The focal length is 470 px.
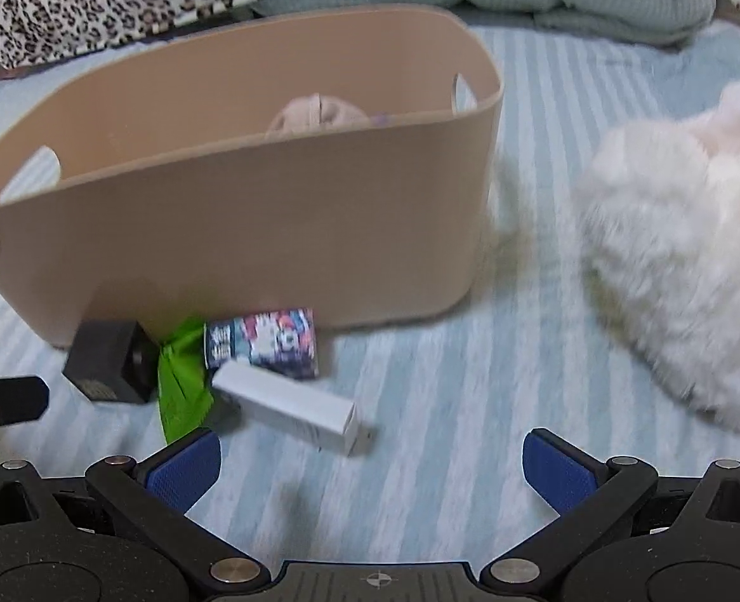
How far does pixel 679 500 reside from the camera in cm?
7.4

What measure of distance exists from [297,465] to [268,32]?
0.285 metres

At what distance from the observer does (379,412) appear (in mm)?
209

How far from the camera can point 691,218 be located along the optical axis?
0.158m

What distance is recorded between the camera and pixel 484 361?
0.221m

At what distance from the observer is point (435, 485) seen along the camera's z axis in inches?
7.26

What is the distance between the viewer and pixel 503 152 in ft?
1.102

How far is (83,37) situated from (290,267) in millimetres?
774

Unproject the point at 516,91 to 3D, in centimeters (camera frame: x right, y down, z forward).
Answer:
(13.8, -20.1, 40.6)

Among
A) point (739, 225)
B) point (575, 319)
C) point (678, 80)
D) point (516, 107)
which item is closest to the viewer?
point (739, 225)

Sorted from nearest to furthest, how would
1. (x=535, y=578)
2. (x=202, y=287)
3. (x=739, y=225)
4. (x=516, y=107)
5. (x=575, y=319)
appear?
1. (x=535, y=578)
2. (x=739, y=225)
3. (x=202, y=287)
4. (x=575, y=319)
5. (x=516, y=107)

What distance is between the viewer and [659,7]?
0.464 metres

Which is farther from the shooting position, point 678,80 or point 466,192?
point 678,80

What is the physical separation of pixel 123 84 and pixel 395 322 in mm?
280

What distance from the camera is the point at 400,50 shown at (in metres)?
0.299

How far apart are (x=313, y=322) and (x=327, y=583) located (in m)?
0.178

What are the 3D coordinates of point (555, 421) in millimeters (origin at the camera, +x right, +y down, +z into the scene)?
(83, 53, 196)

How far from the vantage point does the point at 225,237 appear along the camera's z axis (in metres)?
0.183

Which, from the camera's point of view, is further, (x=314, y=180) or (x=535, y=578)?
(x=314, y=180)

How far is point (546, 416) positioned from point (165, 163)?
18.7cm

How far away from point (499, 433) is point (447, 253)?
8.2 cm

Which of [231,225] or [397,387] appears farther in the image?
[397,387]

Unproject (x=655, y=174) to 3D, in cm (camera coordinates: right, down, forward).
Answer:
(11.7, -5.3, 16.5)
